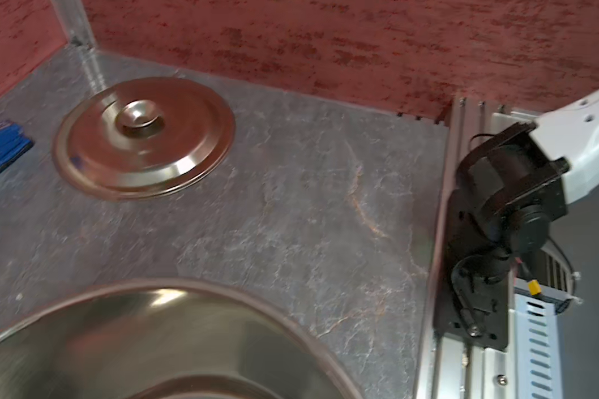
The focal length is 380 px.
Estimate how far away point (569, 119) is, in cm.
30.8
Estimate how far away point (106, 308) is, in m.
0.24
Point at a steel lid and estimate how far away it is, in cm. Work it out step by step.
Pixel: (145, 136)
Edges: (53, 149), (234, 126)
Size in the image = sqrt((234 - 53)**2 + (149 - 126)**2) = 182 px
True size ~ 26.2 cm
Distance = focal length * true size / size in the image = 380 * 26.2 / 182 = 54.7 cm
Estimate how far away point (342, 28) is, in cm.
61.2
